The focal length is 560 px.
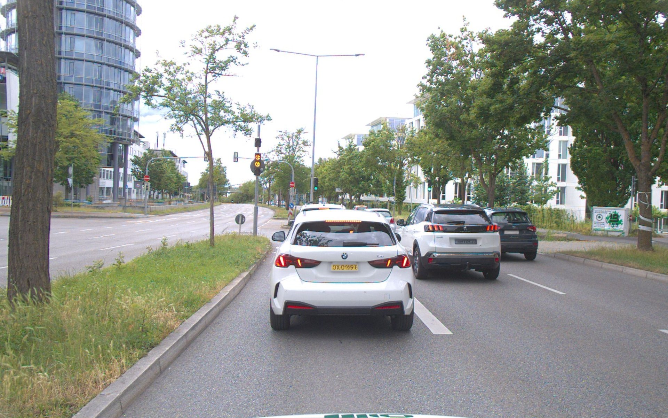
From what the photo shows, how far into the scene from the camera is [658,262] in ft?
45.1

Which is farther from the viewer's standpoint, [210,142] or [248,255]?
[210,142]

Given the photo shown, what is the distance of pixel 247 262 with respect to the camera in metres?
12.8

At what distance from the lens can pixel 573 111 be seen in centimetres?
1874

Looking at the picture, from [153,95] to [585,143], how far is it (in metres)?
25.5

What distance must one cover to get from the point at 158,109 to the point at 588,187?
27347 mm

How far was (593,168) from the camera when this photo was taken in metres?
31.9

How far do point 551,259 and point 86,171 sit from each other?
59.3 meters

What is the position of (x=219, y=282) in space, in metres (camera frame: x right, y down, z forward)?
(-2.02, 1.23, 9.42)

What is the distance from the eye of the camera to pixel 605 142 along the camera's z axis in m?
33.2

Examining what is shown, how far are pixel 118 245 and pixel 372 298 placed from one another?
17560mm

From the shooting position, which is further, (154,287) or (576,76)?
(576,76)

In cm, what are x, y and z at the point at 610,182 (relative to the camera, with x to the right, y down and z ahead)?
(1514, -122, 3138)

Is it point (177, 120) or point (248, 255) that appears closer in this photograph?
point (248, 255)

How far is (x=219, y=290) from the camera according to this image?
29.9ft

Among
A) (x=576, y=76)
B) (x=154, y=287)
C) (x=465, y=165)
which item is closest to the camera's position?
(x=154, y=287)

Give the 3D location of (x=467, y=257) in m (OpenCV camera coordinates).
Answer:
(2.49, 0.95, 10.91)

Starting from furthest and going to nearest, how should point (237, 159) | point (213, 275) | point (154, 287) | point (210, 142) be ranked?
point (237, 159)
point (210, 142)
point (213, 275)
point (154, 287)

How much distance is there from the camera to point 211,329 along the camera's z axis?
702 centimetres

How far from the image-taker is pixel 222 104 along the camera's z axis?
49.2 feet

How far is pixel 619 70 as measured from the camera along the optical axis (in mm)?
16683

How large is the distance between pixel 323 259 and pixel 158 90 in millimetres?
11443

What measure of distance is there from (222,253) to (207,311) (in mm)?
6958
